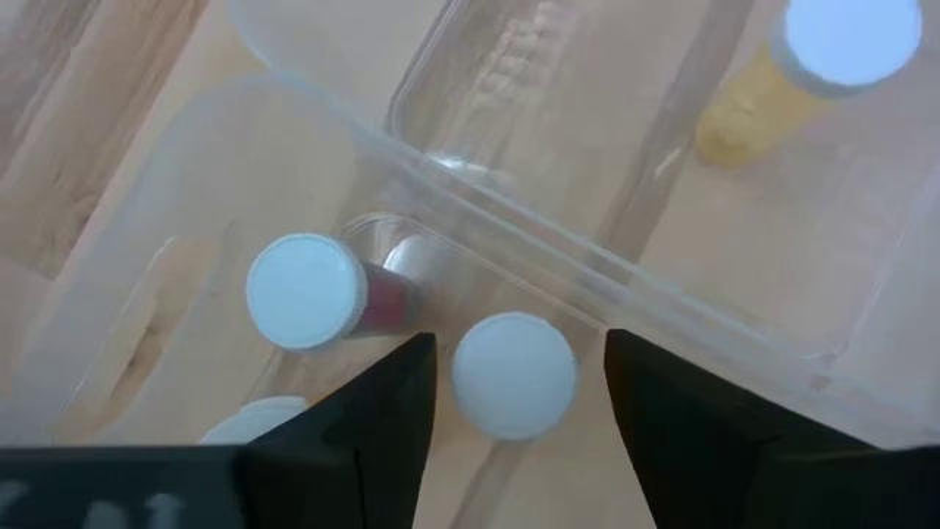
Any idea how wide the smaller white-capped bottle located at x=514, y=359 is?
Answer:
Roughly 2.6 cm
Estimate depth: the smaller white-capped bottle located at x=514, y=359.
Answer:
Roughly 9.9 cm
